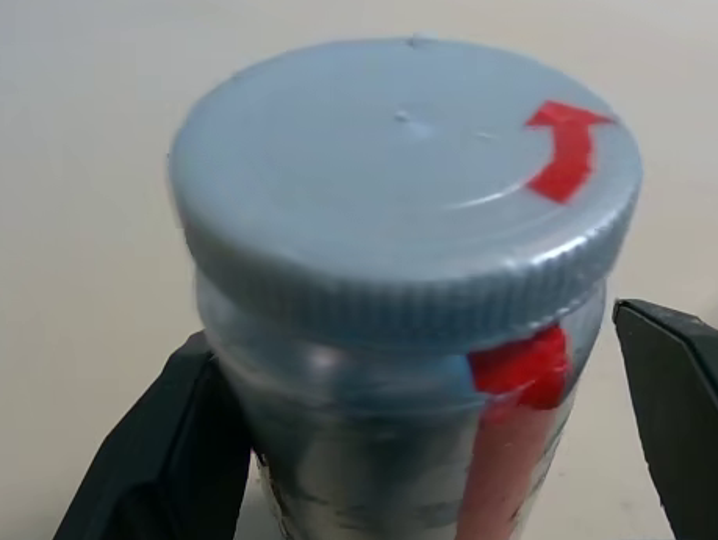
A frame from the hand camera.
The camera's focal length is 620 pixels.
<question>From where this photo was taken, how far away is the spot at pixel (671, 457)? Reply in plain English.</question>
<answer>That's 93 mm.</answer>
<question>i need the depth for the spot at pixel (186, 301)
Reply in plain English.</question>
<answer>Roughly 208 mm.</answer>
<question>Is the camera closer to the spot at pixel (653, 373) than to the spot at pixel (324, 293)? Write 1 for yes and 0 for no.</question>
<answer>0</answer>
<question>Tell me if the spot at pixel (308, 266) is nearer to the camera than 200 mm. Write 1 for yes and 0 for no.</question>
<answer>1</answer>
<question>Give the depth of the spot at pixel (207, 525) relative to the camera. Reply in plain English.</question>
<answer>85 mm, roughly.</answer>
